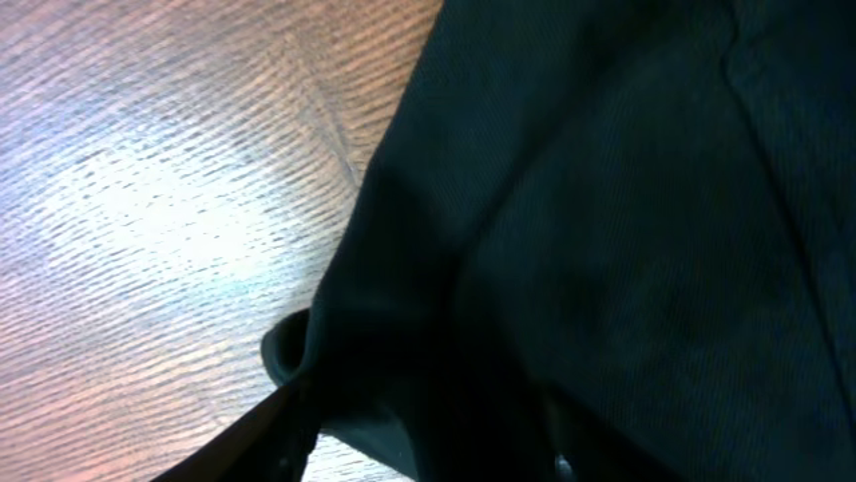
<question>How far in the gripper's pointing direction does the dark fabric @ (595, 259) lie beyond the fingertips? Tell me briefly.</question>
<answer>About 2.4 cm, forward only.</answer>
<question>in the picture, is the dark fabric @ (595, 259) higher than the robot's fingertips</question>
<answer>Yes.</answer>
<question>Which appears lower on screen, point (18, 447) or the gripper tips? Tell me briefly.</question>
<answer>In the photo, point (18, 447) appears lower than the gripper tips.</answer>
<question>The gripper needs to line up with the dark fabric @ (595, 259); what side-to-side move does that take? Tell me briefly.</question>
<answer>4.3 cm right.</answer>
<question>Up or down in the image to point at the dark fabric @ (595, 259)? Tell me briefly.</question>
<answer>Needs to go up.</answer>
